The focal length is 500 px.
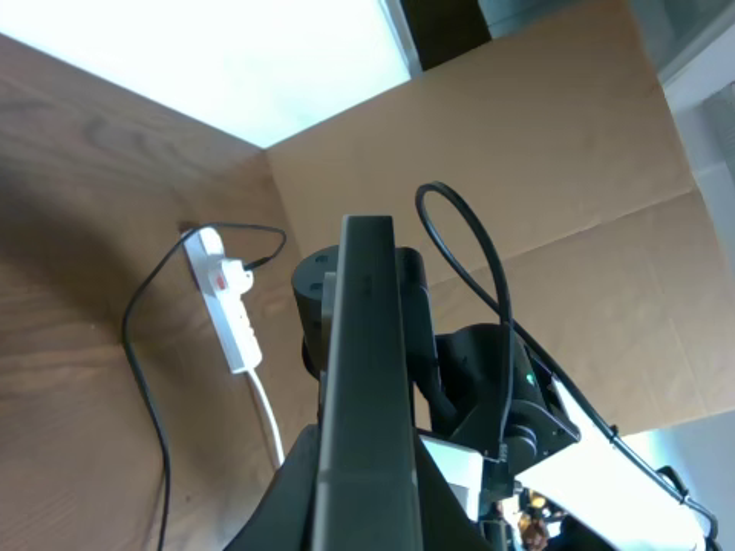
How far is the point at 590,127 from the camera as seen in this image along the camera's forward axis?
928mm

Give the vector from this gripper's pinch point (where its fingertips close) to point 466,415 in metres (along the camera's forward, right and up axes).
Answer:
(0.167, 0.052, -0.040)

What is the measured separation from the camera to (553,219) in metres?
0.96

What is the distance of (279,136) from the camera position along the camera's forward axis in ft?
3.63

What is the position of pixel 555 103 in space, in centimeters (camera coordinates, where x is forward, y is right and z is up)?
(94.2, 35.8, 32.9)

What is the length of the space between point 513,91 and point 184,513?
2.924ft

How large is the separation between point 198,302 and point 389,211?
0.50m

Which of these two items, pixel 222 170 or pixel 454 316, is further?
pixel 454 316

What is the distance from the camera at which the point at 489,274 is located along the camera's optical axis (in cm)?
100.0

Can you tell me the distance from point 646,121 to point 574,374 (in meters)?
0.49

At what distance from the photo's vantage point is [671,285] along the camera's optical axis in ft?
2.99

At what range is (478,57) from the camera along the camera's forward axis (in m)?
0.98

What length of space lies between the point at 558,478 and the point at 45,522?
370 mm

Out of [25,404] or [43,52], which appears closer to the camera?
[25,404]

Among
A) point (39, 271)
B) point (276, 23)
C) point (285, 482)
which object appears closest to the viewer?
point (285, 482)

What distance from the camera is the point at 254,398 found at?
0.73 metres

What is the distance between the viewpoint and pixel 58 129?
537 millimetres

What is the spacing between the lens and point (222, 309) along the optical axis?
0.69 meters

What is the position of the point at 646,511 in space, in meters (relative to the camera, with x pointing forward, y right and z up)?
(0.318, 0.182, -0.154)

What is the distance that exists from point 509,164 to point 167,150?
622 mm

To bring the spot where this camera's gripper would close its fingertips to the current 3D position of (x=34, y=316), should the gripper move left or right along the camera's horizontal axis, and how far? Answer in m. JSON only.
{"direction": "left", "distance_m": 0.286}

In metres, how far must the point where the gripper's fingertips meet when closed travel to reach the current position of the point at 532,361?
0.24

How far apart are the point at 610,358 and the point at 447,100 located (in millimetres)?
601

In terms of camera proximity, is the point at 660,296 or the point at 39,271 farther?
the point at 660,296

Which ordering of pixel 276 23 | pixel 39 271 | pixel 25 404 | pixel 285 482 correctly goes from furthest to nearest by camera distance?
1. pixel 276 23
2. pixel 39 271
3. pixel 25 404
4. pixel 285 482

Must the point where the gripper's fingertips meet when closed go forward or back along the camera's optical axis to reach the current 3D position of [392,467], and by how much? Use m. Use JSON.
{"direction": "back", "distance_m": 0.030}

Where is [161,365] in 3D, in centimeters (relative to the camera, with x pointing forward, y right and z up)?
(56.1, -23.2, -10.1)
